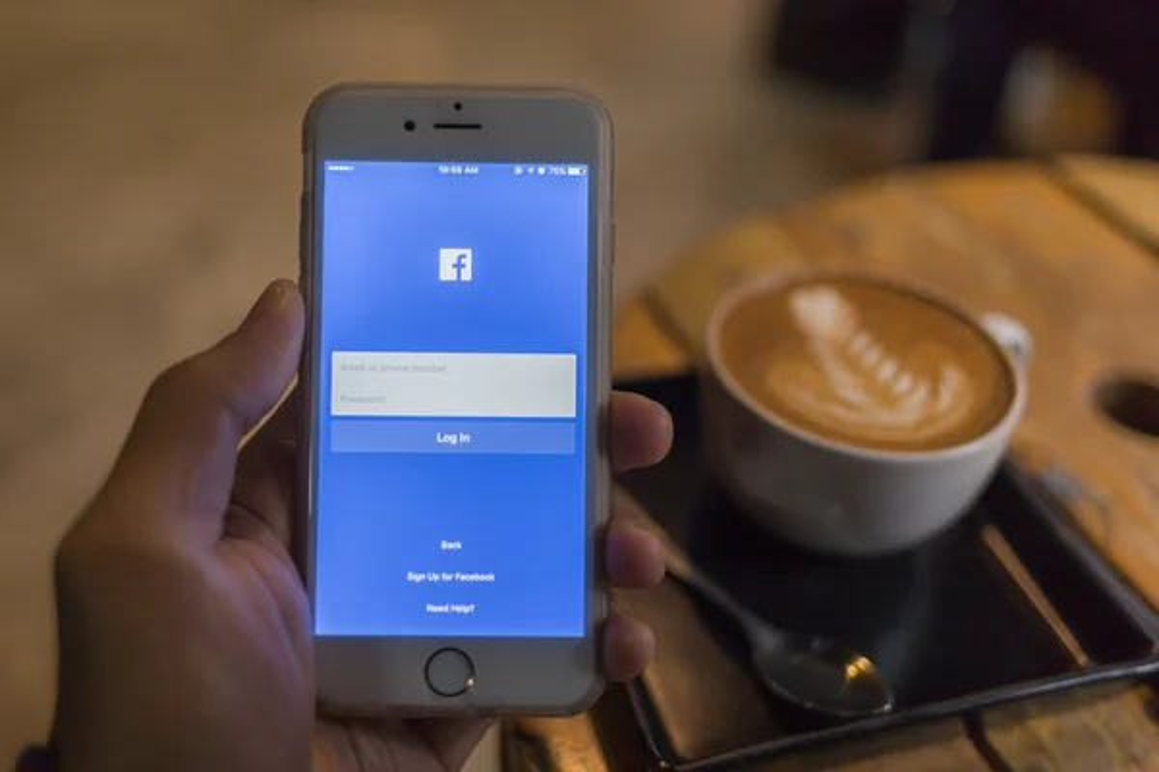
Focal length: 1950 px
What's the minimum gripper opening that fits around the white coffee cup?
0.097m.
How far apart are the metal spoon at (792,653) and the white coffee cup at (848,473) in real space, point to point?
0.061m.
